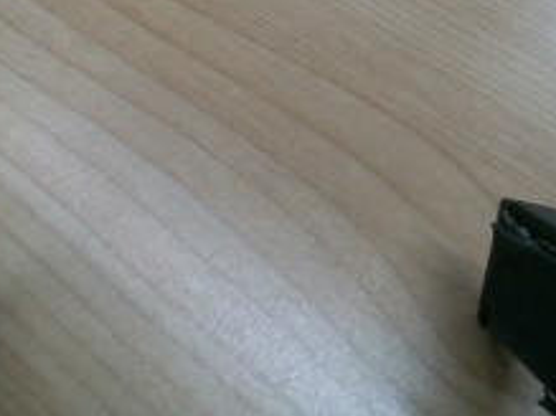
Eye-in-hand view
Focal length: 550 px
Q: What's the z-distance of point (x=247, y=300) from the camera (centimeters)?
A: 10.2 cm
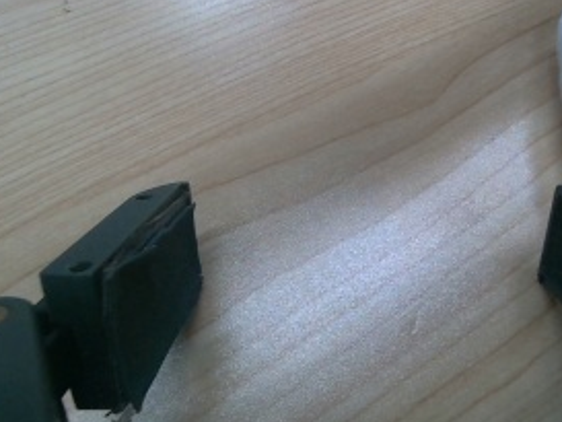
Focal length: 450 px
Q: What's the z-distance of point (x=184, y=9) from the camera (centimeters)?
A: 14.6 cm
